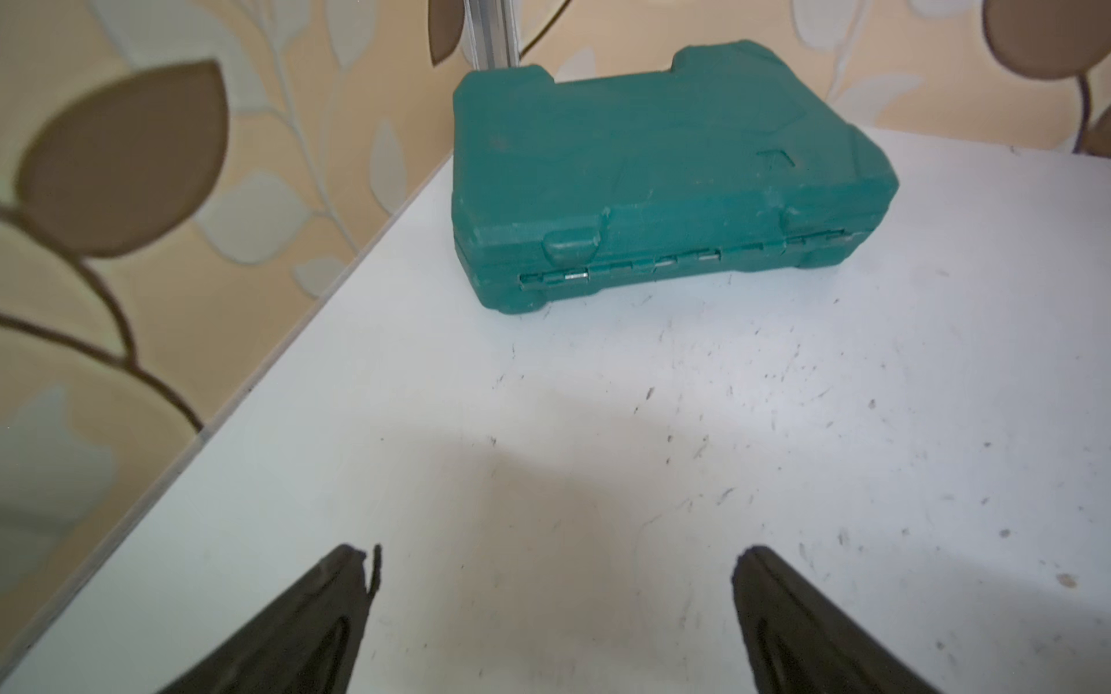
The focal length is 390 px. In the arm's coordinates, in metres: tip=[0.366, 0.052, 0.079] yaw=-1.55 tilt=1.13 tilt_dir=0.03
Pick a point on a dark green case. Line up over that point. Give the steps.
Dark green case: at (692, 169)
Spot straight below the gripper: (557, 602)
Gap right in the picture: about 0.076 m
Gap up in the picture: about 0.182 m
Picture right, in the arm's axes = (cos(yaw), sin(yaw)) = (cos(-1.55), sin(-1.55)) = (0.021, -1.000)
Picture up, in the arm's axes = (-sin(yaw), cos(yaw)) = (1.000, 0.021)
Move = gap right * picture right + gap up * picture up = 0.076 * (0.021, -1.000) + 0.182 * (1.000, 0.021) = (0.184, -0.072) m
Goal = tip + move = (0.366, 0.052) + (0.184, -0.072) = (0.550, -0.020) m
Length of the move = sqrt(0.184^2 + (-0.072)^2) = 0.198 m
Lined up already (within 0.02 m)? 0.198 >= 0.02, so no
